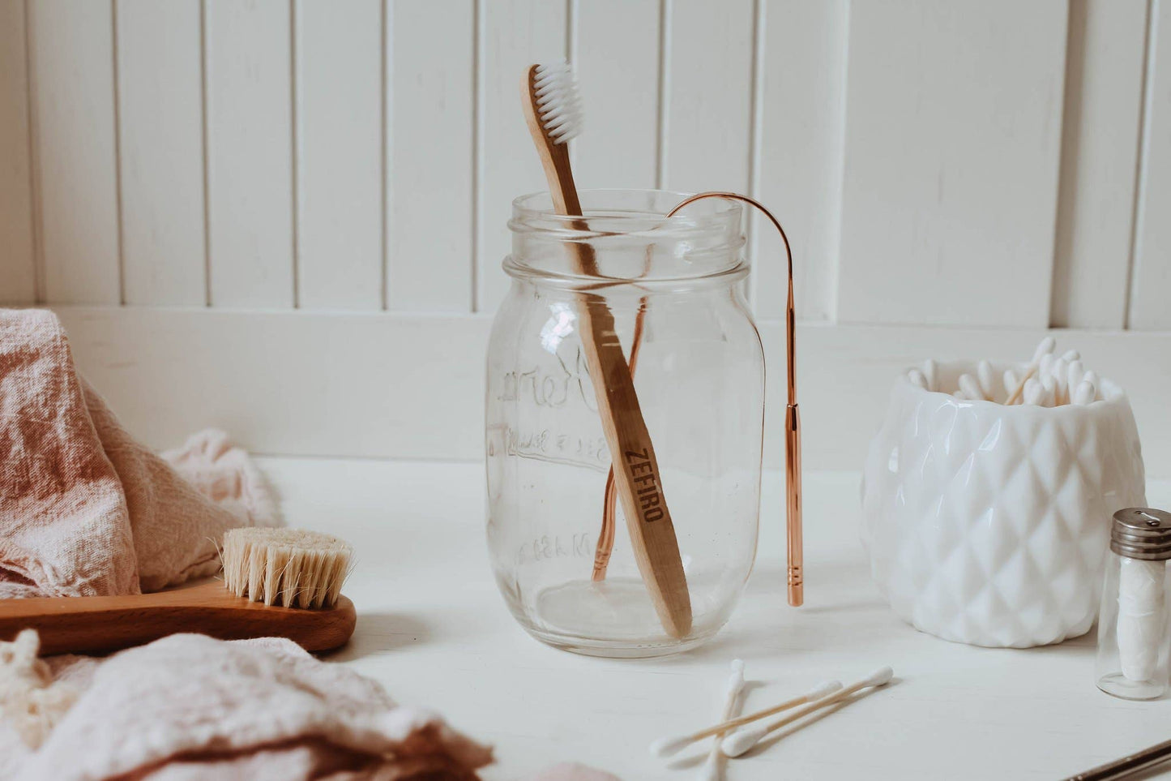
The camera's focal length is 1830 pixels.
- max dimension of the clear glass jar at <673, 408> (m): 0.145
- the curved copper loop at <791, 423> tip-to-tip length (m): 0.130
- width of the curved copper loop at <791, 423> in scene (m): 0.056
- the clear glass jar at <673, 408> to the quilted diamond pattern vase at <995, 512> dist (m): 0.103
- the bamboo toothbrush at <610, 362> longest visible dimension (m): 0.173
